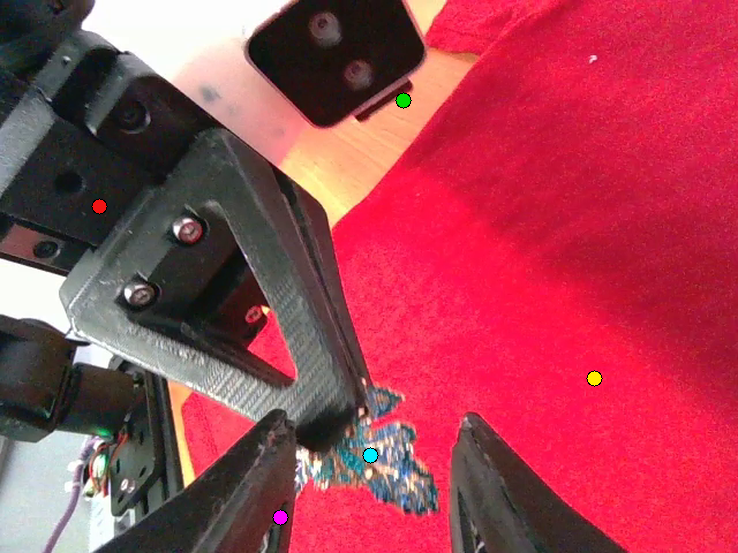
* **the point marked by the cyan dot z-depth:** 9 cm.
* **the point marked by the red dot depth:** 12 cm.
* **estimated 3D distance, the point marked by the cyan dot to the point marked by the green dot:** 33 cm.
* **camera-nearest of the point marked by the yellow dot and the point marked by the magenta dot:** The point marked by the magenta dot.
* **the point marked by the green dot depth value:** 36 cm.
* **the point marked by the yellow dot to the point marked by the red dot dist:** 19 cm.
